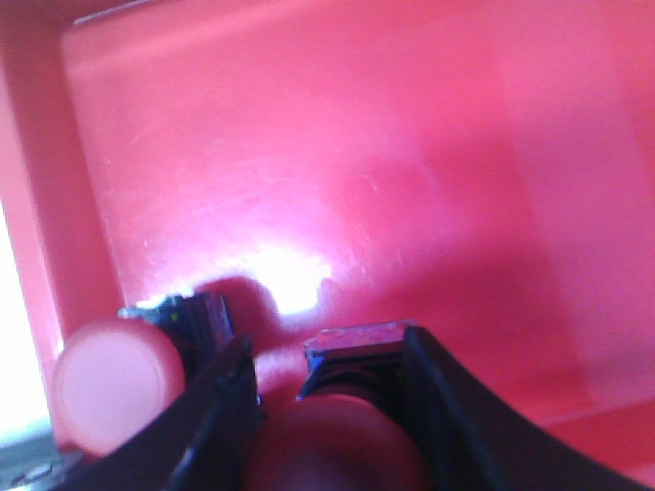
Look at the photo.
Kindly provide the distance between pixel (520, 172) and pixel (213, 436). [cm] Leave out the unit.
17.6
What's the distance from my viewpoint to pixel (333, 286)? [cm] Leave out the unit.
21.4
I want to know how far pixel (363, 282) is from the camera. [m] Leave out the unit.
0.213
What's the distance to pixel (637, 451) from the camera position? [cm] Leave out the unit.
17.8
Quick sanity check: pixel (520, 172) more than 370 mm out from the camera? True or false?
false
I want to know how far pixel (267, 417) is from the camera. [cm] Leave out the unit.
9.6
